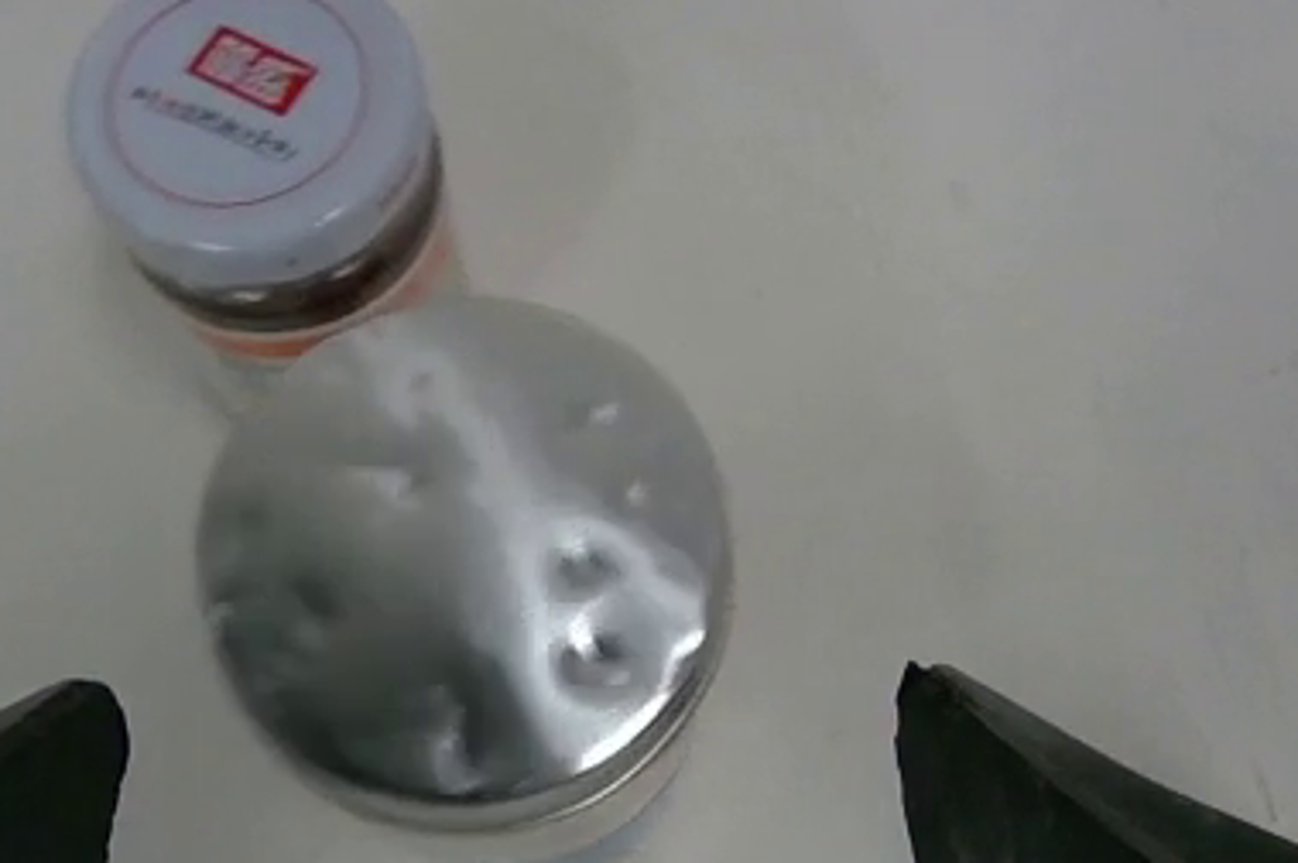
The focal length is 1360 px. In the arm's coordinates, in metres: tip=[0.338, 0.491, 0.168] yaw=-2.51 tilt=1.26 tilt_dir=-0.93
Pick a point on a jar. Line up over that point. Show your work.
Jar: at (467, 597)
Spot straight below the gripper: (507, 705)
Offset right in the picture: about -0.004 m
Offset up in the picture: about 0.009 m
Picture right, in the arm's axes = (cos(yaw), sin(yaw)) = (cos(-2.51), sin(-2.51)) = (-0.807, -0.590)
Picture up, in the arm's axes = (-sin(yaw), cos(yaw)) = (0.590, -0.807)
Move = offset right * picture right + offset up * picture up = -0.004 * (-0.807, -0.590) + 0.009 * (0.590, -0.807) = (0.009, -0.005) m
Target = tip + move = (0.338, 0.491) + (0.009, -0.005) = (0.347, 0.486) m
Length of the move = sqrt(0.009^2 + (-0.005)^2) = 0.010 m
Lined up before moving (within 0.02 m)? 0.010 < 0.02, so yes
